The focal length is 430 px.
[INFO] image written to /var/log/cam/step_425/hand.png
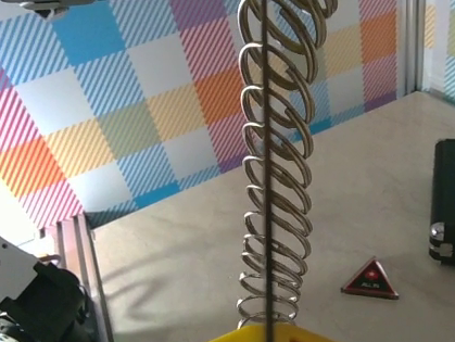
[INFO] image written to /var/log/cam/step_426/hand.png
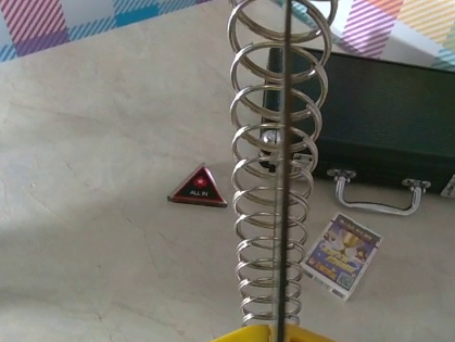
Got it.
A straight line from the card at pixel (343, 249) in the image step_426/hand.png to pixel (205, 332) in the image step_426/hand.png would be 17.0 cm long.
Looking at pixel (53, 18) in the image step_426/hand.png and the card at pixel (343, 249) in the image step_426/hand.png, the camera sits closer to the card at pixel (343, 249) in the image step_426/hand.png.
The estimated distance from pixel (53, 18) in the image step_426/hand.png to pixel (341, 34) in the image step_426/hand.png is 49.1 cm.
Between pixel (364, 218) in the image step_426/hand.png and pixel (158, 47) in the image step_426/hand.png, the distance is 42.4 cm.
